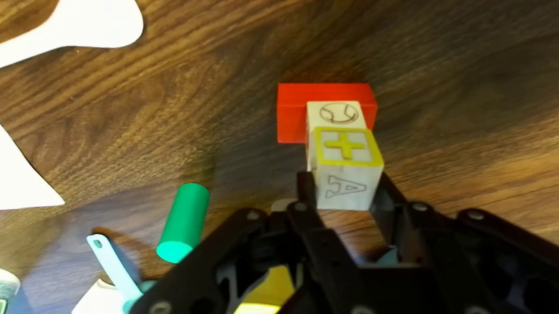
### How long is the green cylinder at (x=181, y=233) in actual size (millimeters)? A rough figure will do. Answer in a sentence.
The estimate for the length of the green cylinder at (x=181, y=233) is 66 mm.

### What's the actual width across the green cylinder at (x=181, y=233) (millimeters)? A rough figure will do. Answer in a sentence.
The green cylinder at (x=181, y=233) is approximately 28 mm in width.

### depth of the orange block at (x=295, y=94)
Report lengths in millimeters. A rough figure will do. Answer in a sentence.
The z-distance from the camera to the orange block at (x=295, y=94) is 198 mm.

